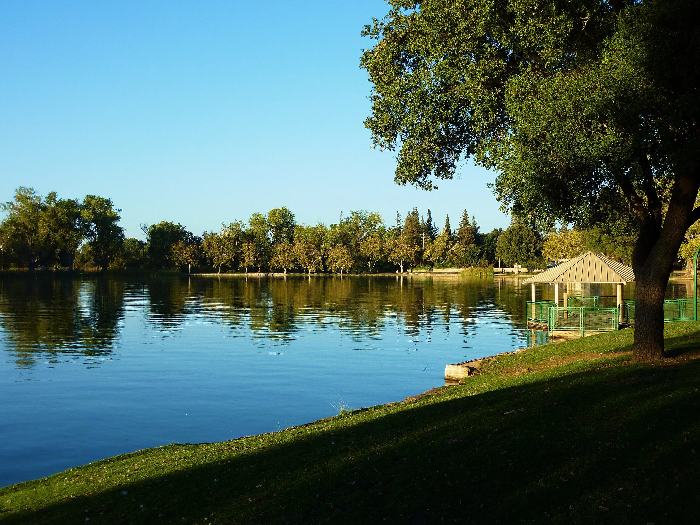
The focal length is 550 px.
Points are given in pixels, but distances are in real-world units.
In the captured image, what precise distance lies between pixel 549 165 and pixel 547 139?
0.64m

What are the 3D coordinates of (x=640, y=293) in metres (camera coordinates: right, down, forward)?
(6.72, 0.72, 12.80)

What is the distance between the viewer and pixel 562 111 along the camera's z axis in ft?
40.3

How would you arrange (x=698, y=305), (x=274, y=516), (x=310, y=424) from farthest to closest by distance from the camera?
(x=698, y=305) > (x=310, y=424) > (x=274, y=516)

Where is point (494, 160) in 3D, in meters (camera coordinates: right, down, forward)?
(4.14, -2.93, 15.89)

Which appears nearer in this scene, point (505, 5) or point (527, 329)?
point (505, 5)

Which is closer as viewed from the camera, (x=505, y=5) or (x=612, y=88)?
(x=612, y=88)

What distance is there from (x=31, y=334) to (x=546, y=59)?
103 ft

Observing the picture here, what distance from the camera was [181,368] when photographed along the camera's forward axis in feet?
77.1

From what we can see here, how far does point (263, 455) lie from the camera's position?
392 inches

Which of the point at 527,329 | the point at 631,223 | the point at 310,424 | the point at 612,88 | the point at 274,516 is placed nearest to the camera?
the point at 274,516

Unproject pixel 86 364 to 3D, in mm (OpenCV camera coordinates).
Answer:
(-11424, 4425, 24052)

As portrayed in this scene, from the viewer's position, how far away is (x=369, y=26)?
18058mm

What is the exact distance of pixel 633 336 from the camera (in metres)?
17.7

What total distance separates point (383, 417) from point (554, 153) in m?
7.17

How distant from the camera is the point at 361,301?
5678 cm

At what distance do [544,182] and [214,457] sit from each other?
9.53 metres

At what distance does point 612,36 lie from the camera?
13308 mm

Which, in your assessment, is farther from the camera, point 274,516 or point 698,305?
point 698,305

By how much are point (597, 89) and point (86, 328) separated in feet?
110

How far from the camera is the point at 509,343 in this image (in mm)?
28766

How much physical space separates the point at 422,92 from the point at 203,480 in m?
12.0

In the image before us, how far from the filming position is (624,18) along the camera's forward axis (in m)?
11.8
